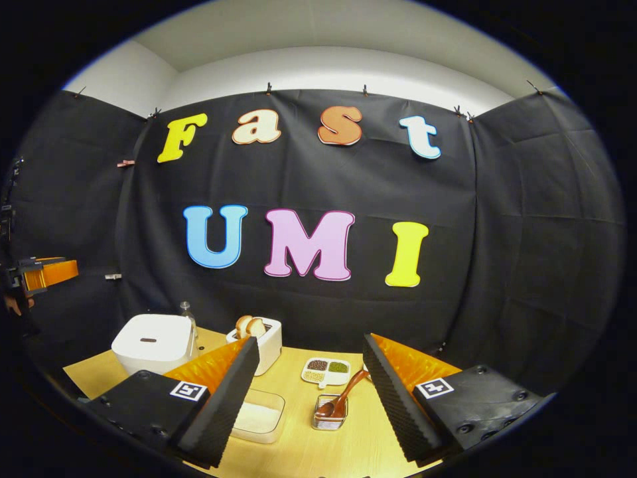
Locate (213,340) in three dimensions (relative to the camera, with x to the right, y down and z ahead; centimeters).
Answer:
(-45.0, 49.4, 74.2)

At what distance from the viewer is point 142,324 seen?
440 mm

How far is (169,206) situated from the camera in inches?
34.31

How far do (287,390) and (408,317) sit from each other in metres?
0.625

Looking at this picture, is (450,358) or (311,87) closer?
(450,358)

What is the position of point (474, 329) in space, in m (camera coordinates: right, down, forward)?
(0.713, 0.456, 0.690)

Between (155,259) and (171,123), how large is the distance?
0.862m

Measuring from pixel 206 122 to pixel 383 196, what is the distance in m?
1.009

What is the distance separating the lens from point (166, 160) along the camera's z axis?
0.842 m

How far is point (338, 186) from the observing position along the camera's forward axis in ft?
2.848

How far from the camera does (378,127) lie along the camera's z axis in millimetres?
863

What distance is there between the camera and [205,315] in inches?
35.48

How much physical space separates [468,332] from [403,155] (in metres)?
0.975

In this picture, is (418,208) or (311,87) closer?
(418,208)

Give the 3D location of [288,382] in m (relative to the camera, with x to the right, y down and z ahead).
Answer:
(-0.088, 0.513, 0.525)

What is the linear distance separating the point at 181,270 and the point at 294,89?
1.242 metres

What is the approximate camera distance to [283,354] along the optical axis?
2.314 ft

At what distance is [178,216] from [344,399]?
1.078 m

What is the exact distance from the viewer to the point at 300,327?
87.3 centimetres

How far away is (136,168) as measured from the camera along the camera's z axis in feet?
2.568
